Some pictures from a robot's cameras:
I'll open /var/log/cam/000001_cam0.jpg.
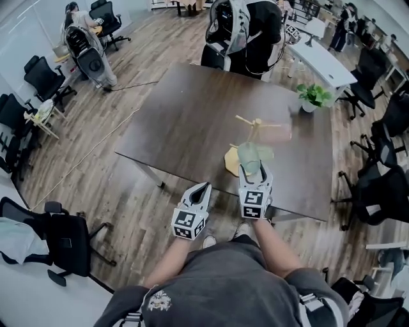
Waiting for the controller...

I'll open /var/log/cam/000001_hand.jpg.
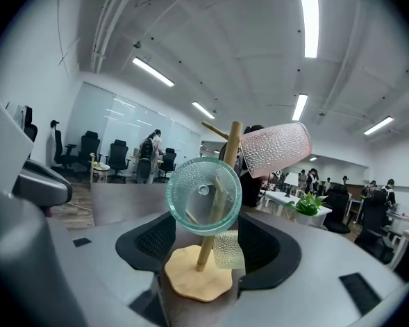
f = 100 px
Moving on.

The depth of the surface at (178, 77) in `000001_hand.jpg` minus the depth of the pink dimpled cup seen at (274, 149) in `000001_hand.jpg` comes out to 2.78 meters.
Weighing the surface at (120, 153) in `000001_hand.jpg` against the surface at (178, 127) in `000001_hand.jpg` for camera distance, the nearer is the surface at (120, 153) in `000001_hand.jpg`.
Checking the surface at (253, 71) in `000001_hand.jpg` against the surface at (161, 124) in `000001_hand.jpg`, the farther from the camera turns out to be the surface at (161, 124) in `000001_hand.jpg`.
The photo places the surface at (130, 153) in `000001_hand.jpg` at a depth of 3.12 meters.
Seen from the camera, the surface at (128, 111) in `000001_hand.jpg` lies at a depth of 2.80 meters.
